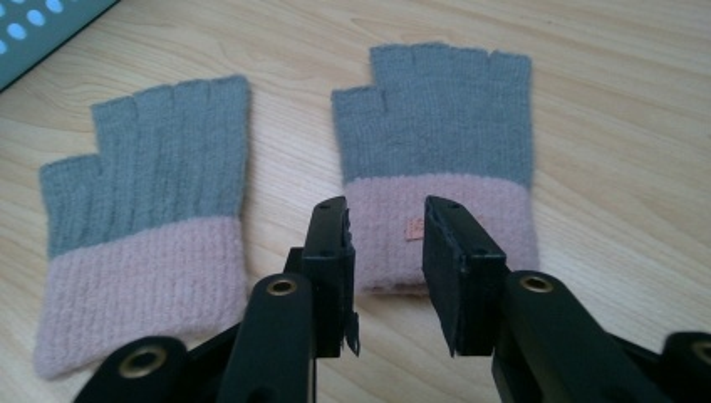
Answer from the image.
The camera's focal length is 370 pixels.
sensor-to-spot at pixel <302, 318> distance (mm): 63
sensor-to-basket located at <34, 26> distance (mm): 237
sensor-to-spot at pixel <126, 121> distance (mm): 215
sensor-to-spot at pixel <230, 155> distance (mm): 200
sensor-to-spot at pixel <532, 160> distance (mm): 189
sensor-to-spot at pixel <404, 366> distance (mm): 146
